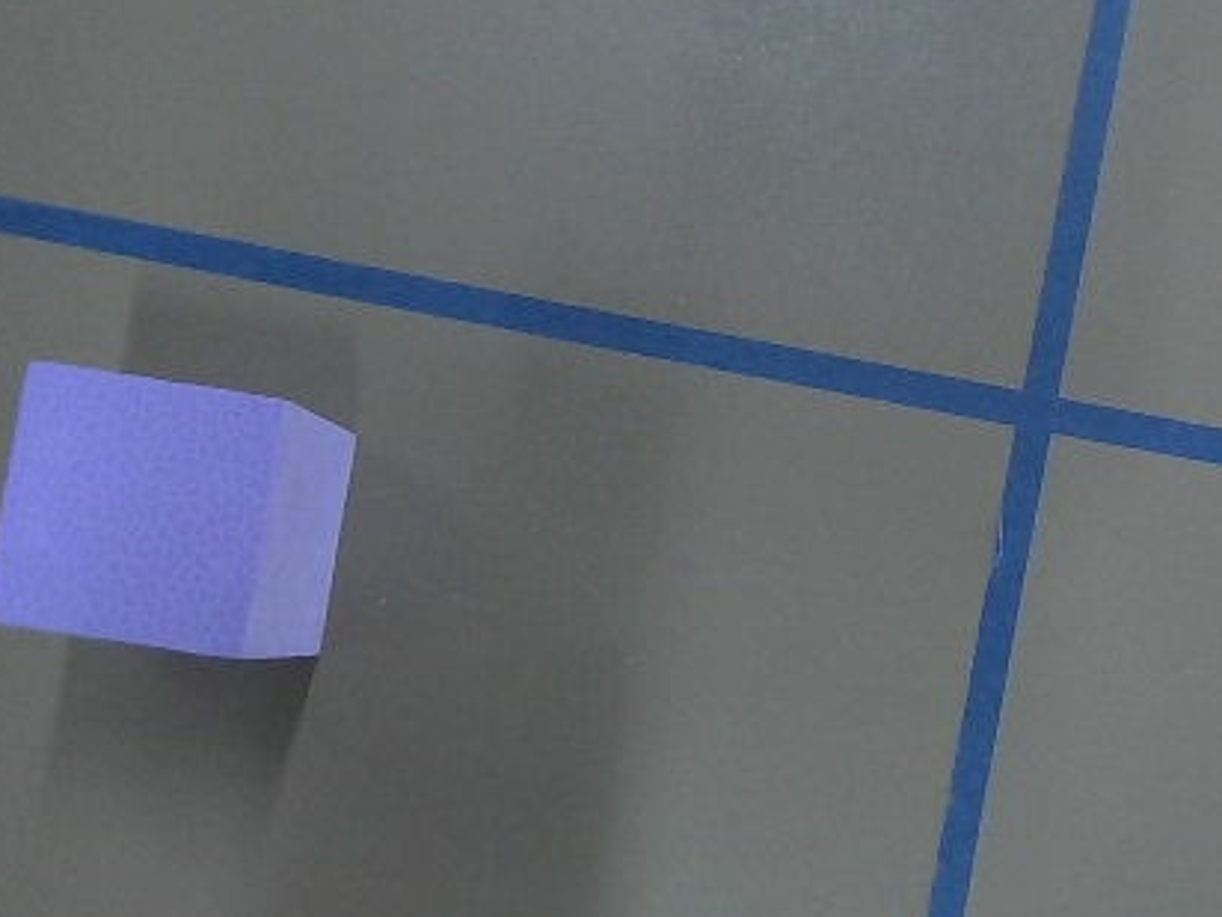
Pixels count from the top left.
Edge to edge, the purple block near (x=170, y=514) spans 0.08 m.
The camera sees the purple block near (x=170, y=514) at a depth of 0.31 m.
